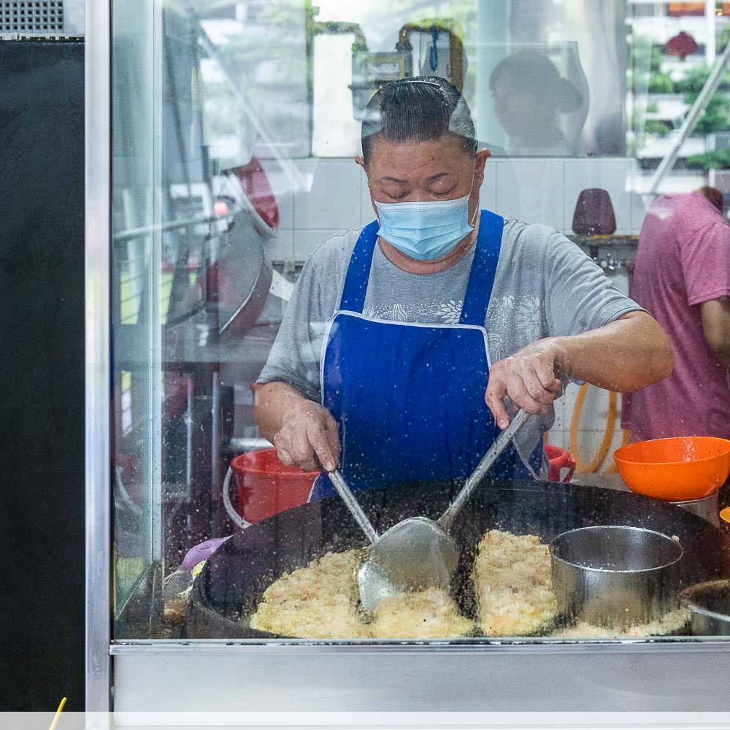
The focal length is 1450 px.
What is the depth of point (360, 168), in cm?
195.9
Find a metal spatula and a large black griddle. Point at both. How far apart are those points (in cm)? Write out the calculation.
Metal spatula: at (423, 539), depth ~ 193.8 cm
Large black griddle: at (390, 506), depth ~ 198.0 cm
Gap in the image plane ~ 6.4 cm
Depth gap = 198.0 - 193.8 = 4.2 cm
Total distance = sqrt(gap in the image plane**2 + depth gap**2) = sqrt(6.4**2 + 4.2**2) = 7.7 cm
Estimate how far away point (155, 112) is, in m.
1.910
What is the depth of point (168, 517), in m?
1.956
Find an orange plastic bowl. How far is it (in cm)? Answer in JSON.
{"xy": [677, 466], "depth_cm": 201.9}
